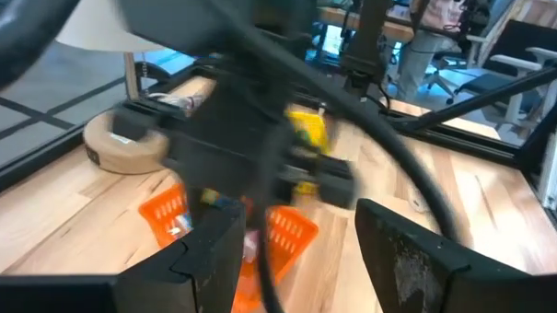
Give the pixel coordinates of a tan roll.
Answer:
[120,143]

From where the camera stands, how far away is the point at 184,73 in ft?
2.206

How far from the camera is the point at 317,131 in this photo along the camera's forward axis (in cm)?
49.5

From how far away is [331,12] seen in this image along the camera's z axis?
1.739m

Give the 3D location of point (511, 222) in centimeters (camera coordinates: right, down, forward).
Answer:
(36.4, 10.3, 46.1)

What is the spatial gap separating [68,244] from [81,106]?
7.206ft

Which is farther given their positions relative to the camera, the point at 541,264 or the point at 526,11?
the point at 526,11

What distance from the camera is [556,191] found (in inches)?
20.11

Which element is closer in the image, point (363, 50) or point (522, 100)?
point (363, 50)

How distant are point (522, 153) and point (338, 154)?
0.376 meters

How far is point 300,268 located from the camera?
1.097 feet

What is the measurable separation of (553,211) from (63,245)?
716 millimetres

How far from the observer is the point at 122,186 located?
39.0 centimetres

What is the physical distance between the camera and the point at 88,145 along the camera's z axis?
39.9cm

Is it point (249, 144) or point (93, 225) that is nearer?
point (249, 144)

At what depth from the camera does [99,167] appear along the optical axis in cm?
40.6

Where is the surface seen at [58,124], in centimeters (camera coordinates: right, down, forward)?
(-141.5, -20.4, 189.5)

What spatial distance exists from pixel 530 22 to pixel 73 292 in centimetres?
406.4
